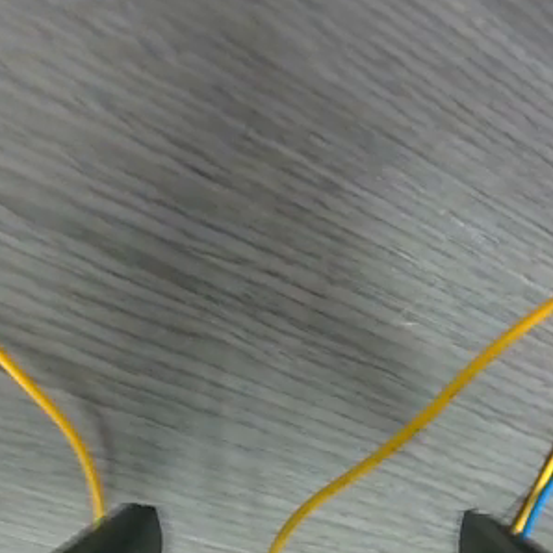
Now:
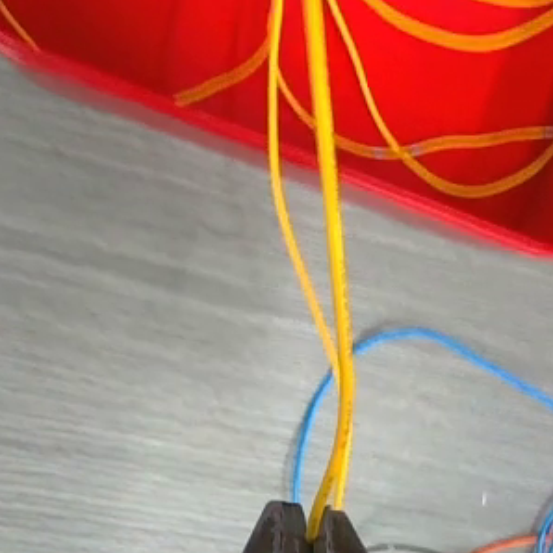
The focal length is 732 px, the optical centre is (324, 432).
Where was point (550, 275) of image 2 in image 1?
out of view
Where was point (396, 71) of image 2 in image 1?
out of view
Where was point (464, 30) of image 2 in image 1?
out of view
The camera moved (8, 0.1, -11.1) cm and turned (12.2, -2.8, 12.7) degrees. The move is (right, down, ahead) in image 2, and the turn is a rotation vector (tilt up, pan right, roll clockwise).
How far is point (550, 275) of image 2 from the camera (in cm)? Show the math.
Same point in image 1: out of view, so can't triangulate
Depth ≈ 27.4 cm
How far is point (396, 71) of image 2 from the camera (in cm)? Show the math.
Same point in image 1: out of view, so can't triangulate
Depth ≈ 23.6 cm
